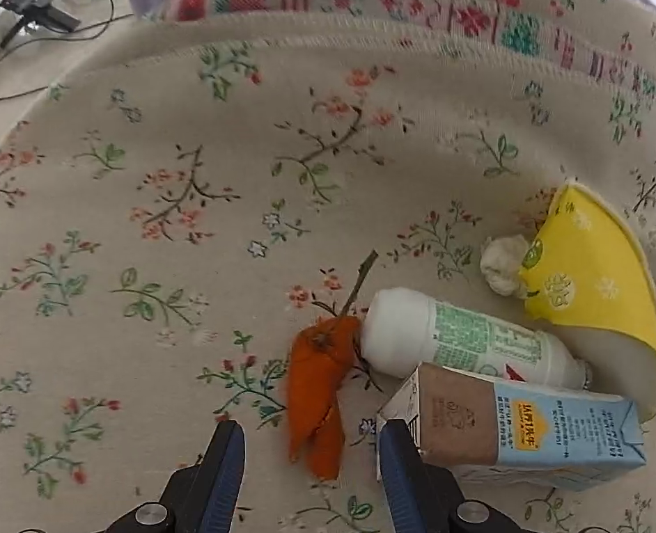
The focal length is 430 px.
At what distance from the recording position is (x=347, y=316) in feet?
0.637

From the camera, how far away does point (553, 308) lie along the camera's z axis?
16.6 cm

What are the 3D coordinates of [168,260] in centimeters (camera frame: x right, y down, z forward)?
(-7.4, -0.4, 18.9)

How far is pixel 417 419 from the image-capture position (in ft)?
0.420

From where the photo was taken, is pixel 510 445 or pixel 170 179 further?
pixel 170 179

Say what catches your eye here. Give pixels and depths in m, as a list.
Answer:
- orange peel (317, 397): 0.167 m
- flattened yellow paper cup (592, 279): 0.154 m
- white bottle (466, 341): 0.167 m
- crumpled white tissue (505, 265): 0.209 m
- floral blanket (160, 216): 0.200 m

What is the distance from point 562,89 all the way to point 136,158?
213mm

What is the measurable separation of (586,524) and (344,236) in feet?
0.676

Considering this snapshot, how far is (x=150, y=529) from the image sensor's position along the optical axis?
64 mm

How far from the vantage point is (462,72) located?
0.167m

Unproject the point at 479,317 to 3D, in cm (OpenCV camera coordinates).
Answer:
(6.6, 2.1, 17.6)

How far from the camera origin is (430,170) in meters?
0.199

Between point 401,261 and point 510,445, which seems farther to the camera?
point 401,261

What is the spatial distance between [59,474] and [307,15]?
0.712 feet

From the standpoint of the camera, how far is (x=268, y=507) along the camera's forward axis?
147 mm

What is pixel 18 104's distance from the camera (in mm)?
627

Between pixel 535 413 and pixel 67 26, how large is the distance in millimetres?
1102

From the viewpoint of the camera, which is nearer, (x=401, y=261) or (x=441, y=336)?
(x=441, y=336)
